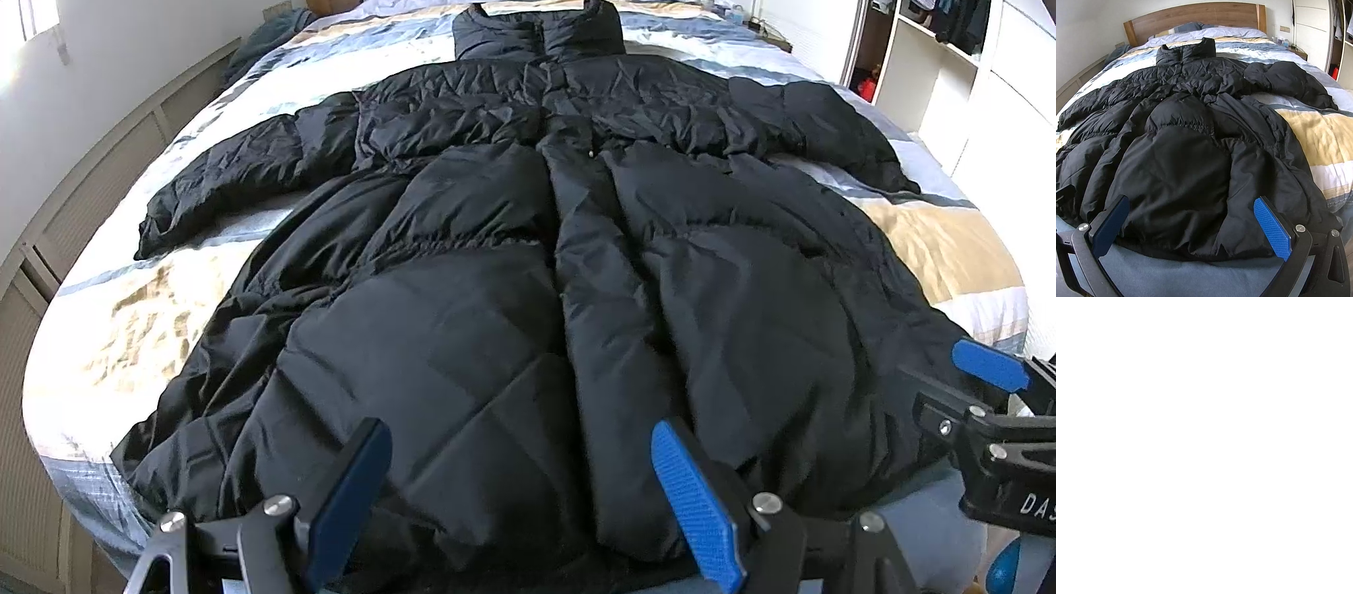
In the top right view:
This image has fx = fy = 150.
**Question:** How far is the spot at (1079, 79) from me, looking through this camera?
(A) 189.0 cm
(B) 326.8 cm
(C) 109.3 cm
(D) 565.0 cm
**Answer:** C

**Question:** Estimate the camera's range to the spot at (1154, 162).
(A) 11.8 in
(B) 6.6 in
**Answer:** B

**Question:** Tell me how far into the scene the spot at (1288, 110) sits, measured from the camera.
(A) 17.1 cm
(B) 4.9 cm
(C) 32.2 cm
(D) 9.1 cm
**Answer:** C

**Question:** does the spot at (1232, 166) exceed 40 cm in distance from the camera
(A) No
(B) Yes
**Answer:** A

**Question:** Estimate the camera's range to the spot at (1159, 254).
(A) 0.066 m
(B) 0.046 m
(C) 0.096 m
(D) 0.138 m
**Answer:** D

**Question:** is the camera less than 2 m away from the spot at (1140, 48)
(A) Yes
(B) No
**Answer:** A

